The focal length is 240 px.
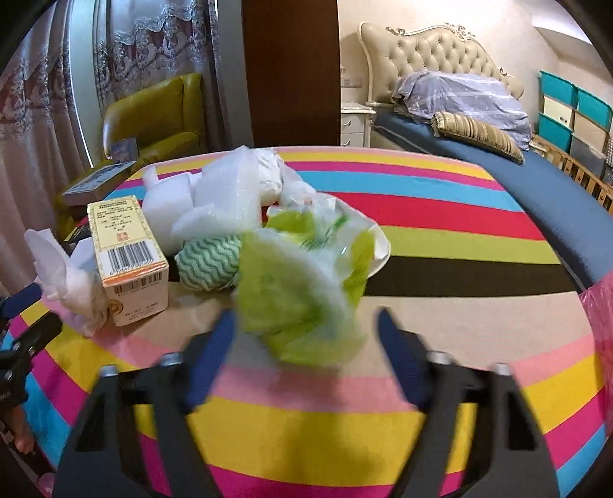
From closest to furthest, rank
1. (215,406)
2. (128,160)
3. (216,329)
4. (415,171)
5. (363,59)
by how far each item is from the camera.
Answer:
(216,329), (215,406), (415,171), (128,160), (363,59)

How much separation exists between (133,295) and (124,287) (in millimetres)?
12

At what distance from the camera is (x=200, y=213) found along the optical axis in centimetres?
16.0

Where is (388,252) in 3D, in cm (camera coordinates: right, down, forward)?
(6.0, 0.1, 16.5)

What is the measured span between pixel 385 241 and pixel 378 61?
1881mm

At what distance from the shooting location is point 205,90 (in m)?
1.259

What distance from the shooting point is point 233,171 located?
18.6 centimetres

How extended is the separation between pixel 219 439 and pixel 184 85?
1703 millimetres

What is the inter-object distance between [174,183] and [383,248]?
0.197m

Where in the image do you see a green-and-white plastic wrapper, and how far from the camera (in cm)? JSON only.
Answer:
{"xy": [299, 290], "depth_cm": 10.9}

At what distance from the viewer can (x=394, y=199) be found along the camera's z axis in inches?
10.63

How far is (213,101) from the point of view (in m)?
1.322

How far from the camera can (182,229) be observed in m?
0.157

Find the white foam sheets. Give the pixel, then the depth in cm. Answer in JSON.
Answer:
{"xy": [226, 199], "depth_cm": 17.1}

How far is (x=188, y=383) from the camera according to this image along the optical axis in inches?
2.44

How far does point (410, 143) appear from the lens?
4.001ft

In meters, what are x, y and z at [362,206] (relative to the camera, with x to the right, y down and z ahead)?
(0.064, -0.051, 0.259)

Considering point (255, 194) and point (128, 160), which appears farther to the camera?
point (128, 160)

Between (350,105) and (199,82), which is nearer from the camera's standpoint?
(199,82)
